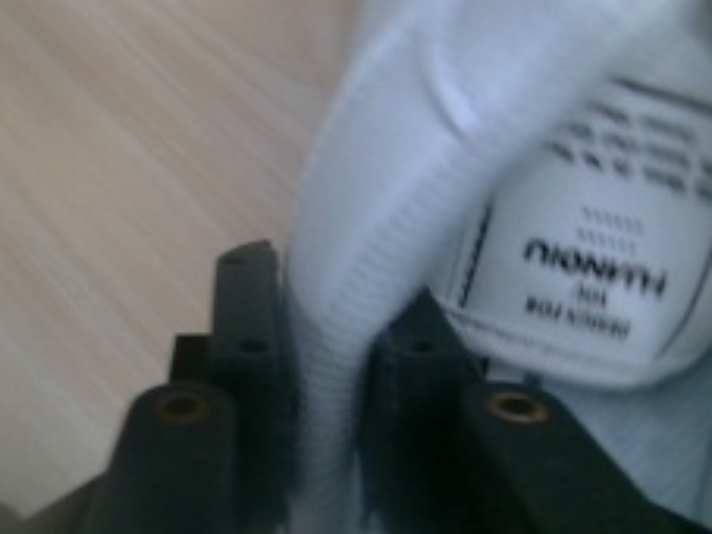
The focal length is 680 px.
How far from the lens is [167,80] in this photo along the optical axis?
0.635ft

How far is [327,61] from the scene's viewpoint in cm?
19.6

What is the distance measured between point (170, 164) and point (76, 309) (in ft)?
0.164

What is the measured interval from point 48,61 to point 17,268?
0.207 feet

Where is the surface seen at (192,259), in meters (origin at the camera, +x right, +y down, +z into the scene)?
(-0.047, -0.002, 0.191)

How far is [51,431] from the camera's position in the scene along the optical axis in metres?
0.186

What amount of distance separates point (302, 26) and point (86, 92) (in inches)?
2.63

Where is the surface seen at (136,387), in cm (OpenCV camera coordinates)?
(-6.3, 3.5, 18.8)

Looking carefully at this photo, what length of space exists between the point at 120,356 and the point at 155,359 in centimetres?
1.0

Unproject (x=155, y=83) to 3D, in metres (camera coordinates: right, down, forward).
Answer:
(-0.059, -0.054, 0.193)

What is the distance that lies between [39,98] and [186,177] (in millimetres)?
52

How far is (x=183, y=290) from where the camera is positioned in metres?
0.190

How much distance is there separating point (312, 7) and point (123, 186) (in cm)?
7.5

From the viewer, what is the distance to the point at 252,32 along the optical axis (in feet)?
0.642

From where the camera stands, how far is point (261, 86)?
0.195m

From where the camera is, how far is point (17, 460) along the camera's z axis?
185 mm

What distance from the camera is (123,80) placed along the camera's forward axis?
19.3 centimetres

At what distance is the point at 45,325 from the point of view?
187 millimetres
